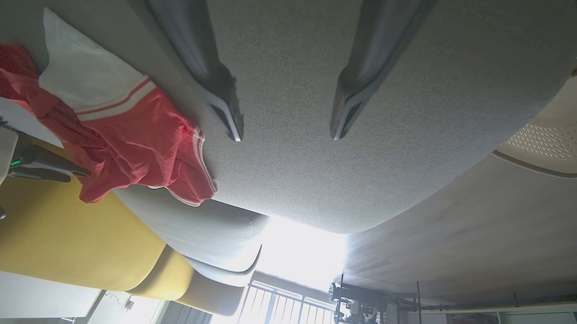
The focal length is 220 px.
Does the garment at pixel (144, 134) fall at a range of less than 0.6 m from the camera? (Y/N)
Y
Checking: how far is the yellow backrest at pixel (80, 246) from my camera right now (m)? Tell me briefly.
Roughly 0.740 m from the viewpoint.
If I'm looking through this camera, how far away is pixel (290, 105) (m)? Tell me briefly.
The depth is 0.230 m.
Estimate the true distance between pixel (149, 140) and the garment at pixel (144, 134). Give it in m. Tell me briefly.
Around 0.009 m.
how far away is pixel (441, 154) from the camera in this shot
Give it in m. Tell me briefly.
I'd say 0.249 m.
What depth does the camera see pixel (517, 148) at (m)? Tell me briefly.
The depth is 0.506 m.
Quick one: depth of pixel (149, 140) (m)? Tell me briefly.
Its depth is about 0.278 m.
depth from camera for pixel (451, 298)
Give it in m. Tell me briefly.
Somewhere near 1.896 m.
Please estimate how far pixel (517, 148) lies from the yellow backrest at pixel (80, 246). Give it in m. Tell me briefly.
The distance is about 1.345 m.
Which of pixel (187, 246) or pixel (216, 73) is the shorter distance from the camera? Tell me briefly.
The nearer one is pixel (216, 73).
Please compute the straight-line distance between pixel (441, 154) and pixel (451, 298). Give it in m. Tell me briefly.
About 2.390 m, straight-line.
